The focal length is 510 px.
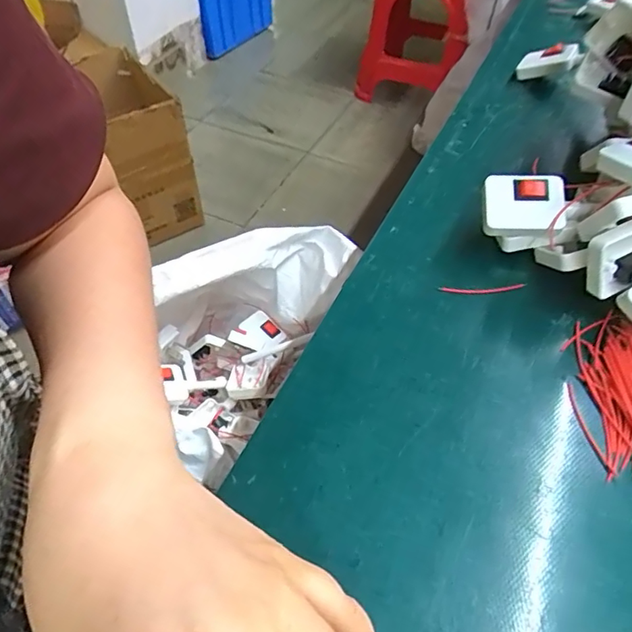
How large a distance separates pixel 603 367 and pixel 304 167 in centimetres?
138.6

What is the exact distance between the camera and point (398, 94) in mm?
1789

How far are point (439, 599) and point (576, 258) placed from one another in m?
0.207

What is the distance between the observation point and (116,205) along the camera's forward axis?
0.971ft

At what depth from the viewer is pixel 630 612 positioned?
0.214 meters

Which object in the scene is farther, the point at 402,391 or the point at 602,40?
the point at 602,40

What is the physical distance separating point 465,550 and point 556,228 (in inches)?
7.86

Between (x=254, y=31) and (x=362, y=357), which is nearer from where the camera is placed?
(x=362, y=357)

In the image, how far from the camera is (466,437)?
25.9 centimetres

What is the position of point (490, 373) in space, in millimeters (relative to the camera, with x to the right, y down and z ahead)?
(97, 32, 284)

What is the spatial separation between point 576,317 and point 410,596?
189 millimetres

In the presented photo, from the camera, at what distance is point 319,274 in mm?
516

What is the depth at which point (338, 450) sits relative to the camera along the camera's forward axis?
25.1 centimetres

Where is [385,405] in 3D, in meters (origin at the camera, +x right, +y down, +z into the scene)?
(0.037, 0.047, 0.269)

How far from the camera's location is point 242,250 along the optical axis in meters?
0.490

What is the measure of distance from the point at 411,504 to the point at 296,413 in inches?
2.78

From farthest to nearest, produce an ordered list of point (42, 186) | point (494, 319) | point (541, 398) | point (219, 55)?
point (219, 55) > point (494, 319) > point (541, 398) > point (42, 186)

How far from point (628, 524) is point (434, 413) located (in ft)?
0.322

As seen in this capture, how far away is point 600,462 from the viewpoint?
0.252 metres

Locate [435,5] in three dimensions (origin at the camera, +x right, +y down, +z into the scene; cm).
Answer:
(37.6, -97.3, 160.2)

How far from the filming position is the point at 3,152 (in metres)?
0.198

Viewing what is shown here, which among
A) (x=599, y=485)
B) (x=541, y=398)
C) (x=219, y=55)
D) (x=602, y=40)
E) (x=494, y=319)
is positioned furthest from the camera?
(x=219, y=55)

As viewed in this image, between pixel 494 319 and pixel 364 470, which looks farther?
pixel 494 319
